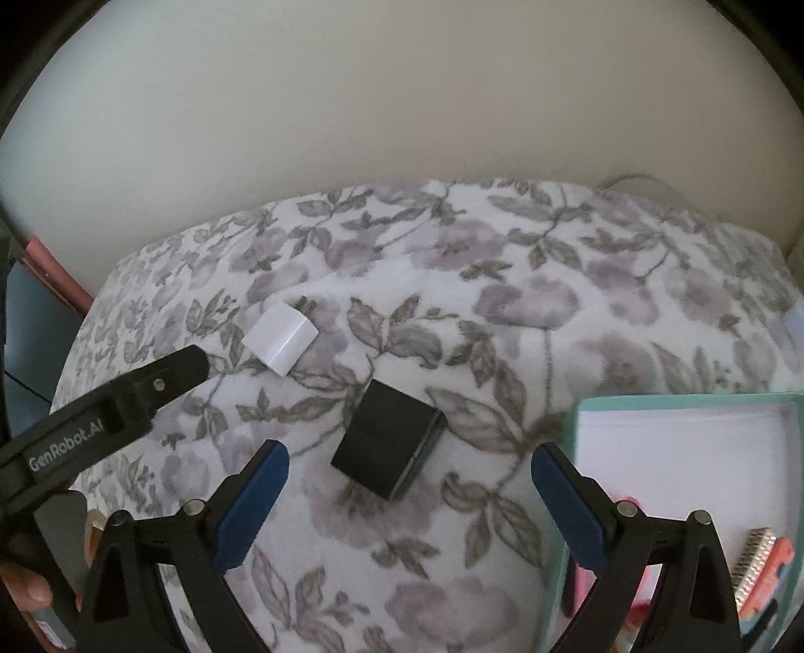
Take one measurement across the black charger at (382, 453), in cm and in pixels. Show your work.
Actual size ≈ 4.9 cm
Endpoints: (365, 487), (412, 397)
Apparent size = √((412 - 365)² + (487 - 397)²) = 102 px
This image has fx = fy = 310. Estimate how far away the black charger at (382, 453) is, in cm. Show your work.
Depth = focal length · actual size / apparent size = 310 · 4.9 / 102 = 14.9 cm
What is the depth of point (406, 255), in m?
0.23
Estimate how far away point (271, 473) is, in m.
0.09
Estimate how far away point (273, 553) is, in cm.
14.8
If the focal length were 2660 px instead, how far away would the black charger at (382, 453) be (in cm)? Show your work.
Depth = focal length · actual size / apparent size = 2660 · 4.9 / 102 = 127.8 cm
